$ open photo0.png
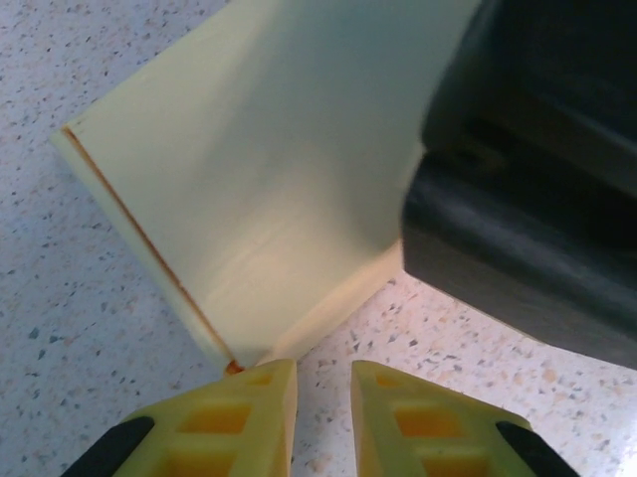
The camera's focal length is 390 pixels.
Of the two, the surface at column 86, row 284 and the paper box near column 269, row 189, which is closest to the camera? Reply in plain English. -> Of the two, the surface at column 86, row 284 and the paper box near column 269, row 189, the one nearest the camera is the paper box near column 269, row 189.
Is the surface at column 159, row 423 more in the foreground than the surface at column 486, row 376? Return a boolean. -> True
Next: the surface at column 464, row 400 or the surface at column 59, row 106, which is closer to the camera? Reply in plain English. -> Out of the surface at column 464, row 400 and the surface at column 59, row 106, closest to the camera is the surface at column 464, row 400.
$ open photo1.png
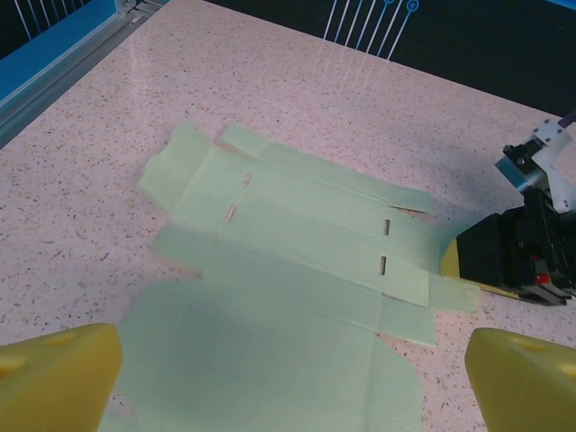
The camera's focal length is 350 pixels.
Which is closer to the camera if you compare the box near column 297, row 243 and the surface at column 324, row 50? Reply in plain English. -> In the comparison between the box near column 297, row 243 and the surface at column 324, row 50, the closer to the camera is the box near column 297, row 243.
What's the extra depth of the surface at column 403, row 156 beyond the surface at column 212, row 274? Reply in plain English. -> How much farther the surface at column 403, row 156 is than the surface at column 212, row 274 from the camera: 14.9 cm.
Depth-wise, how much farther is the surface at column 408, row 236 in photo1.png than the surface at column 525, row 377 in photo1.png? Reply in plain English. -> The additional distance from the camera to the surface at column 408, row 236 in photo1.png, beyond the surface at column 525, row 377 in photo1.png, is 27.9 cm.
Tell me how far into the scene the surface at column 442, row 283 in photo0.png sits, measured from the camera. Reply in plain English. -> Seen from the camera, the surface at column 442, row 283 in photo0.png lies at a depth of 7.3 cm.
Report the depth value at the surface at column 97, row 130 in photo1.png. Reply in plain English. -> The camera's distance to the surface at column 97, row 130 in photo1.png comes out to 34.5 cm.
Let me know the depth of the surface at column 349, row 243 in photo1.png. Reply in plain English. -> The surface at column 349, row 243 in photo1.png is at a depth of 32.8 cm.
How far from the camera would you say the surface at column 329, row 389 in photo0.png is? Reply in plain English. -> The distance from the camera to the surface at column 329, row 389 in photo0.png is 13.4 cm.
